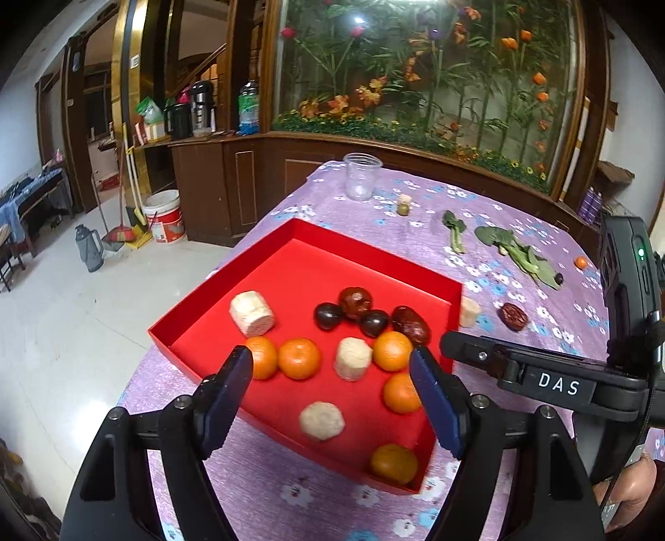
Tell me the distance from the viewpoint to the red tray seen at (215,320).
About 228 millimetres.
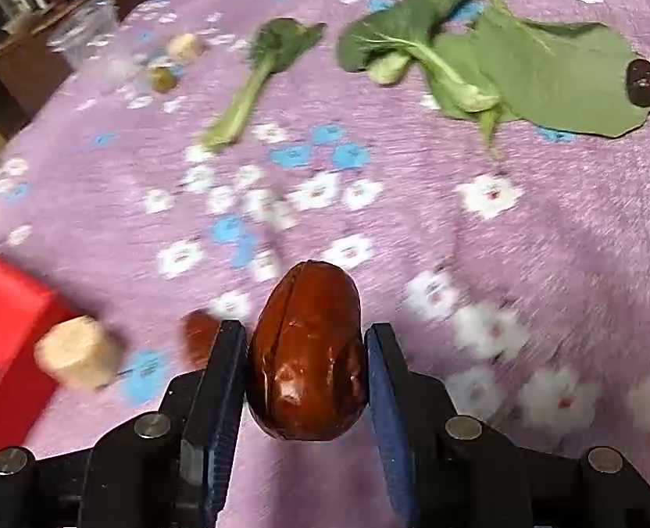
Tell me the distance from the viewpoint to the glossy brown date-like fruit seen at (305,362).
About 110 millimetres.
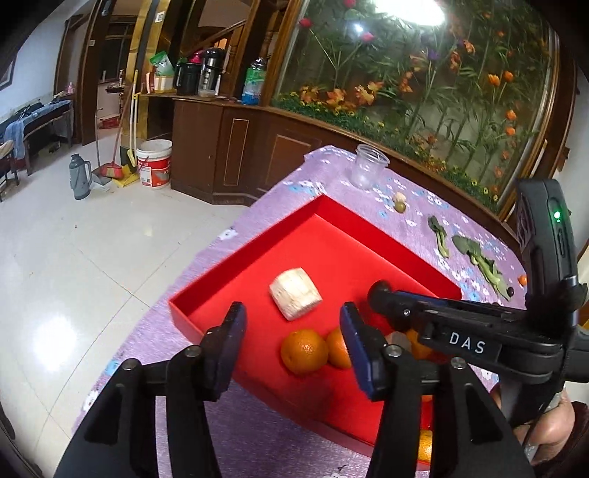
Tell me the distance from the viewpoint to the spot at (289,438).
About 113 millimetres.
